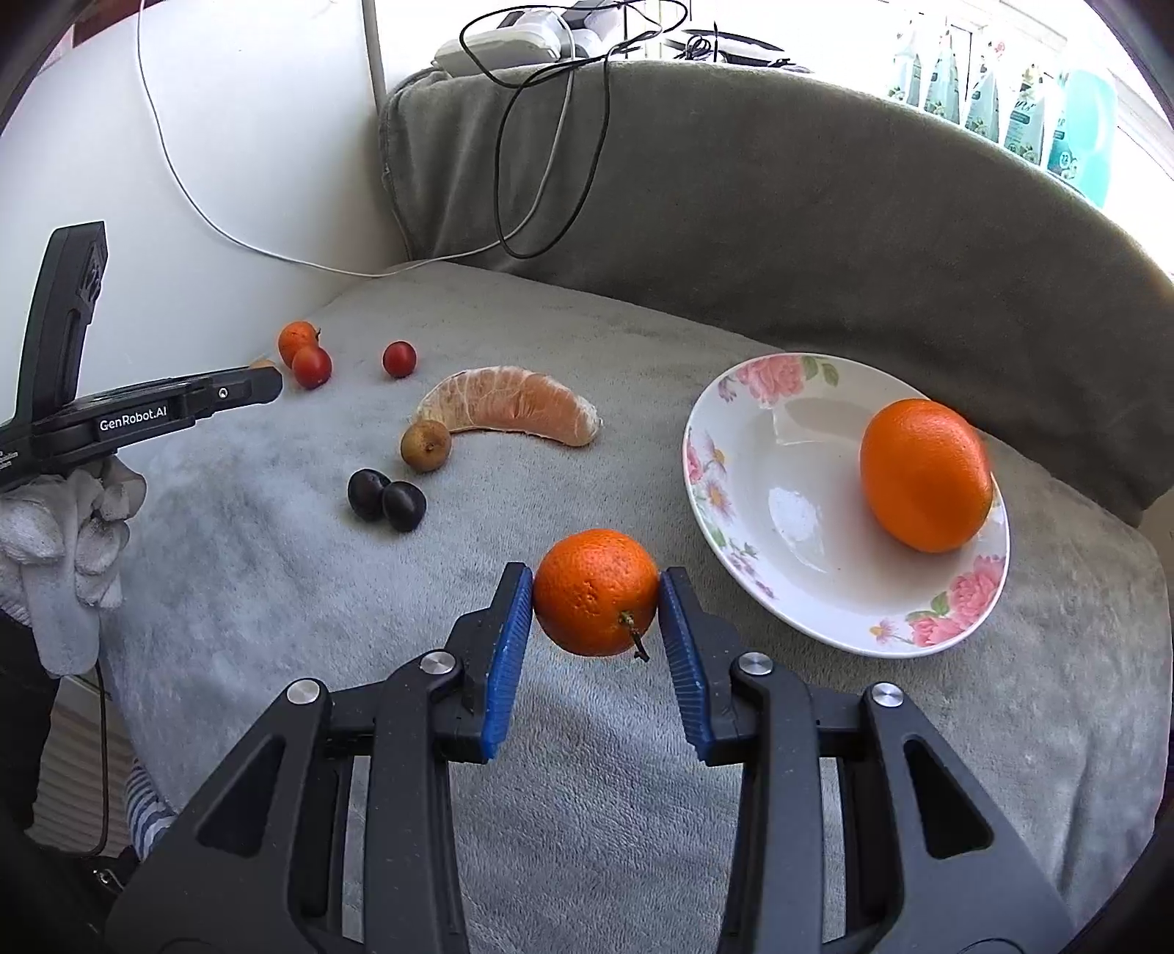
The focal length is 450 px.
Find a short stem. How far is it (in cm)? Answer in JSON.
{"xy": [627, 623], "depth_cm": 11.0}
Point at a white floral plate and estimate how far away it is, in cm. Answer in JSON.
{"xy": [771, 507], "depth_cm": 20.1}
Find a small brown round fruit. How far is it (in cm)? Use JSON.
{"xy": [426, 445], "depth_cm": 22.4}
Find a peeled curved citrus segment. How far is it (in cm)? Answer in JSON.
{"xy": [514, 408], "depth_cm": 25.0}
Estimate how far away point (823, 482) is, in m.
0.212
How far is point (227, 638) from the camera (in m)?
0.161
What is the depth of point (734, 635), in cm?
8.6
